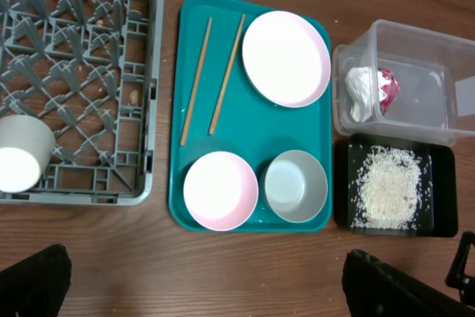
Side to side, the width of the pink bowl at (221, 180) is about 5 in.
The distance between the camera and the pink bowl at (221, 180) comes out to 18 in.
